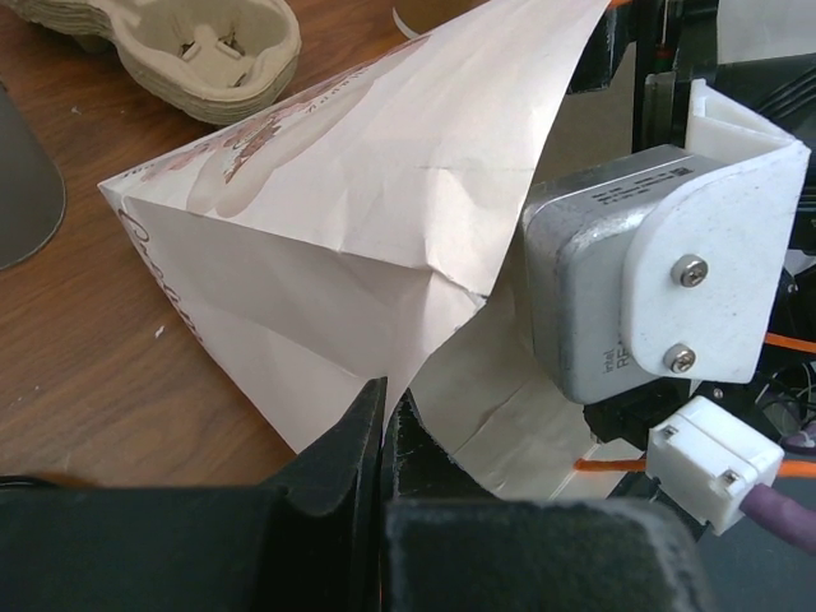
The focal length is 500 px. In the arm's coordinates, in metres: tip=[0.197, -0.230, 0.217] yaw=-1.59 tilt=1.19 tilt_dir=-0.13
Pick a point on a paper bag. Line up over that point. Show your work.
Paper bag: at (406, 203)
Where the gripper would land: (316, 440)
Offset right in the picture ≈ -0.011 m (measured parallel to the ground, though from here the point appears right of the landing spot)
Offset up in the picture ≈ 0.031 m
Picture right, in the arm's axes = (cos(yaw), sin(yaw)) = (cos(-1.59), sin(-1.59)) = (-0.019, -1.000)
Picture up, in the arm's axes = (-sin(yaw), cos(yaw)) = (1.000, -0.019)
Move = offset right × picture right + offset up × picture up = -0.011 × (-0.019, -1.000) + 0.031 × (1.000, -0.019) = (0.031, 0.010) m
New position = tip + move = (0.197, -0.230) + (0.031, 0.010) = (0.228, -0.220) m
Length of the move = √(0.031² + 0.010²) = 0.033 m
Lined up before the move (within 0.02 m)? 0.033 ≥ 0.02, so no
